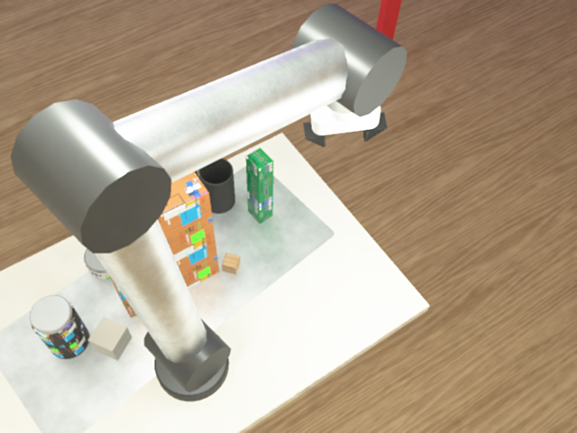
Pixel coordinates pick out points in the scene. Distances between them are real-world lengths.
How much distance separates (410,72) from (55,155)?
2438 mm

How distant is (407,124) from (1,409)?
196.9 cm

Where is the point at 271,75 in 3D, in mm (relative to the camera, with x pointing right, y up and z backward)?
(-19, 163, -704)

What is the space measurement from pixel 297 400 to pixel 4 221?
127.8cm

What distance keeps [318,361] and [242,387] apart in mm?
155

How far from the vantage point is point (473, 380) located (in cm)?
202.4

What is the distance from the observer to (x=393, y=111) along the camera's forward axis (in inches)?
104.82

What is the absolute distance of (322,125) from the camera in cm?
94.7

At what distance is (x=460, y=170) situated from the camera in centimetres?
249.9

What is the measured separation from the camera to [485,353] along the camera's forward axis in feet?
6.811

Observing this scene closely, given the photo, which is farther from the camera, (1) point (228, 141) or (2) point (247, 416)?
(2) point (247, 416)

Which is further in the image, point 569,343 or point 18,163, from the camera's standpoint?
point 569,343

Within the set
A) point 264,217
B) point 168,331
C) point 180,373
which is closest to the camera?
point 168,331

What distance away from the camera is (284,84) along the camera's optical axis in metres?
0.707

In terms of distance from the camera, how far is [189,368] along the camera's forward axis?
1.028 metres

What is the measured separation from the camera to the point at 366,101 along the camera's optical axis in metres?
0.806

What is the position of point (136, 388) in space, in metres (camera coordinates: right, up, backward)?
(-0.286, -0.324, -1.152)
